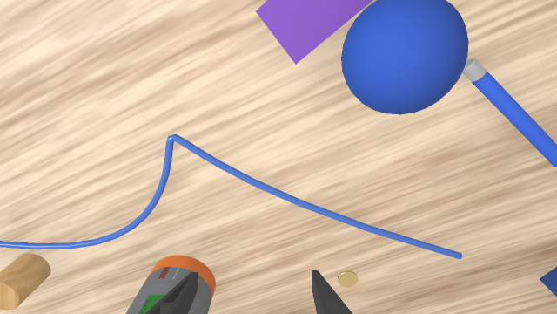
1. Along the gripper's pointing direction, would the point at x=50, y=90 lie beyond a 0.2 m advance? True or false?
False.
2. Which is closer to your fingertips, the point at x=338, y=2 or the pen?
point at x=338, y=2
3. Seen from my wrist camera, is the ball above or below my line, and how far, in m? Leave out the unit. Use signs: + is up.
0.107
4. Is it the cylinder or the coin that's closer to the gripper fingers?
coin
